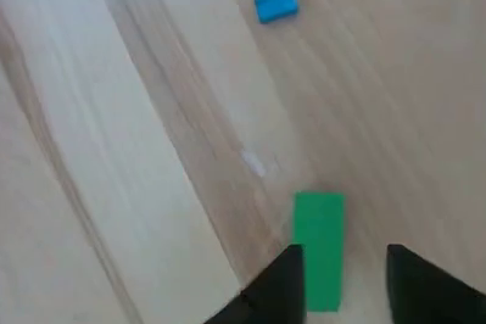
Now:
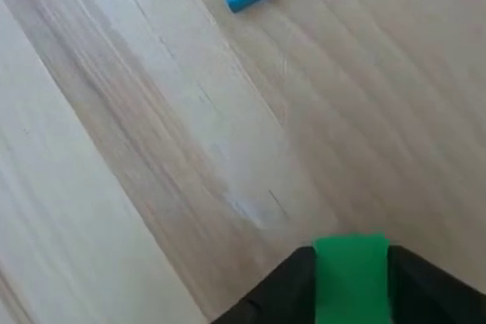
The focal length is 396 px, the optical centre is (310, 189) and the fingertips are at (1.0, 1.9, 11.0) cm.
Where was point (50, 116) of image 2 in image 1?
[126, 82]
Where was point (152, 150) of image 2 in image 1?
[194, 113]
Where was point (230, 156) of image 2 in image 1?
[248, 123]
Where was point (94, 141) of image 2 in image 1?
[153, 103]
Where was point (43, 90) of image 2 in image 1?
[123, 63]
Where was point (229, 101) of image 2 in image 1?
[252, 85]
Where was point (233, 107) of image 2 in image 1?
[253, 89]
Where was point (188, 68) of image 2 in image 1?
[225, 58]
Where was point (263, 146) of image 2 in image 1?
[271, 119]
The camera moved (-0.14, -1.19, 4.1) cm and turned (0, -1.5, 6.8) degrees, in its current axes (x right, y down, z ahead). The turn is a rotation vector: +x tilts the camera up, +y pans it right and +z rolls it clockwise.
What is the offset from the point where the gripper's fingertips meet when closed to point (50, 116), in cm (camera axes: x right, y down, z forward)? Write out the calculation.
Same point in image 1: (126, 82)
Lens distortion: small
Corrected for the turn = (126, 82) rotated by (0, 1.5, -6.8) degrees = (127, 105)
Parallax in x = 127 - 50 = 77 px
Pixels from centre = 127 - 310 = -183 px
Depth = (focal length × move right - pixels from centre × move ahead) / parallax = (396 × (-0.14) - (-183) × 4.1) / 77 = (-55.44 - (-750.3)) / 77 = 694.86 / 77 = 9.0 cm
Right of the camera = (x - centre x) × depth / focal length = (50 - 310) × 9.0 / 396 = -5.9 cm
Down from the camera = (y - centre y) × depth / focal length = (116 - 189) × 9.0 / 396 = -1.7 cm
Offset = (right, down, depth) - fingertips = (-5.9, -1.7, 9.0) - (1.0, 1.9, 11.0) = (-6.9, -3.6, -2.0) cm
Would the fingertips close on that exact spot? no
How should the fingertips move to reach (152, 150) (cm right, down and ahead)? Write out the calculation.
Same point in image 1: (194, 113)
Lens distortion: small
Corrected for the turn = (194, 113) rotated by (0, 1.5, -6.8) degrees = (197, 127)
Parallax in x = 197 - 152 = 45 px
Pixels from centre = 197 - 310 = -113 px
Depth = (focal length × move right - pixels from centre × move ahead) / parallax = (396 × (-0.14) - (-113) × 4.1) / 45 = (-55.44 - (-463.3)) / 45 = 407.86 / 45 = 9.1 cm
Right of the camera = (x - centre x) × depth / focal length = (152 - 310) × 9.1 / 396 = -3.6 cm
Down from the camera = (y - centre y) × depth / focal length = (150 - 189) × 9.1 / 396 = -0.9 cm
Offset = (right, down, depth) - fingertips = (-3.6, -0.9, 9.1) - (1.0, 1.9, 11.0) = (-4.6, -2.8, -1.9) cm
Would the fingertips close on that exact spot? no
